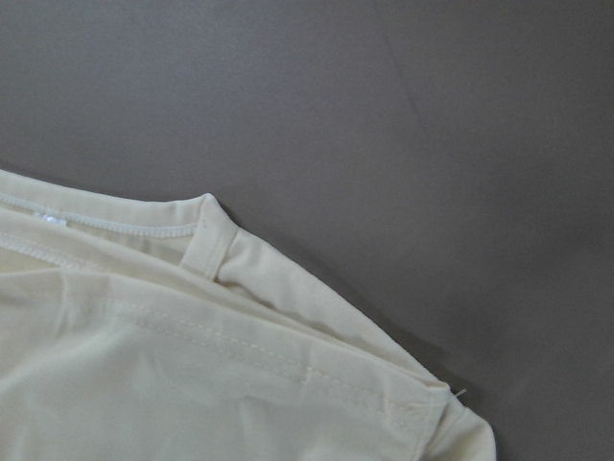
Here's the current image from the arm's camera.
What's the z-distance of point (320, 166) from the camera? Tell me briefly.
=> Roughly 18.8 centimeters.
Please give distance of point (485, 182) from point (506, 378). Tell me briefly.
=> That's roughly 7.6 centimeters.
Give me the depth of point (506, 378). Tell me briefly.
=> Around 17.0 centimeters.
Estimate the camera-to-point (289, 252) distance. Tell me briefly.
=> 18.9 centimeters.
